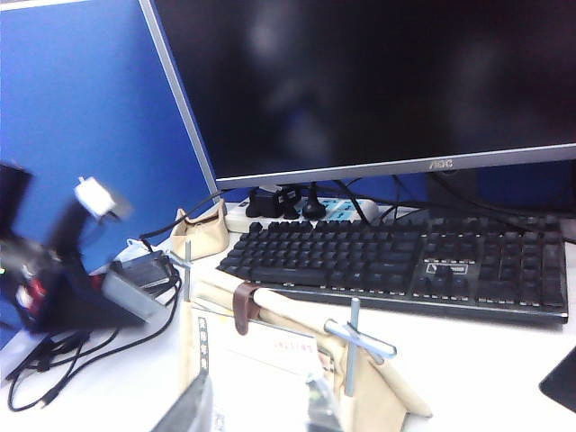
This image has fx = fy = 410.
The camera is separated from the page near [261, 361] by 30.7 centimeters.
Measured from the camera, point [429, 88] is 42.7 centimeters away.
The camera is separated from point [355, 418] by 26.0 centimeters.
The estimated depth of the black keyboard near [405, 261] from the camera is 47.9 centimeters.
